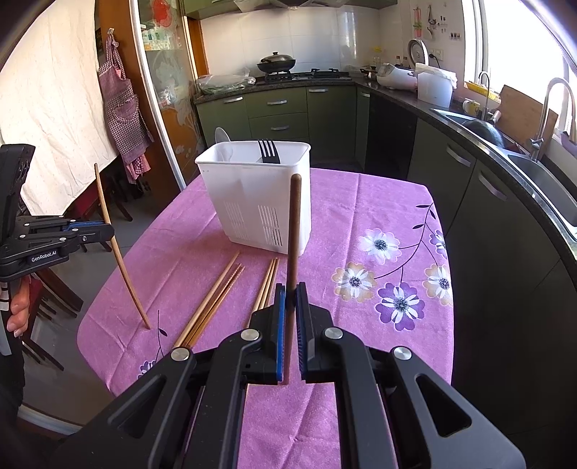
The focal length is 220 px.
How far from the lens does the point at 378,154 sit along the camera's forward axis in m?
1.32

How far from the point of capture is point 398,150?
101.8 cm

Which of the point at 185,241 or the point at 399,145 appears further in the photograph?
the point at 399,145

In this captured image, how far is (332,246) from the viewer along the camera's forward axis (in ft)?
1.13

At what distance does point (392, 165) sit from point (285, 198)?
1.15 meters

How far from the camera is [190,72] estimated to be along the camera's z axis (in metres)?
1.32

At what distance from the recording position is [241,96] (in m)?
1.43

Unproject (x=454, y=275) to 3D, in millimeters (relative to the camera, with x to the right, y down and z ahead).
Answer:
(642, 142, 666)

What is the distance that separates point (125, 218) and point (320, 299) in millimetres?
2228

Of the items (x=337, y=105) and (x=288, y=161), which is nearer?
(x=288, y=161)

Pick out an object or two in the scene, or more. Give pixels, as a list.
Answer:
- darker reddish-brown wooden chopstick (294,224)

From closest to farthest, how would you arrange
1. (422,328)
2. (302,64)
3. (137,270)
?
(422,328)
(137,270)
(302,64)

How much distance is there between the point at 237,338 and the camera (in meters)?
0.08

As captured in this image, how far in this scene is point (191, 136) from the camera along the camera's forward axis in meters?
1.46

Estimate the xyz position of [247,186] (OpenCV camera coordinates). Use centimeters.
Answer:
(-4.7, -6.2, 26.0)

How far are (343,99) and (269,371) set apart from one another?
1849mm

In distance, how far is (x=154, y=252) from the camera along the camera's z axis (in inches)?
14.84

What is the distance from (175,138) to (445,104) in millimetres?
1648
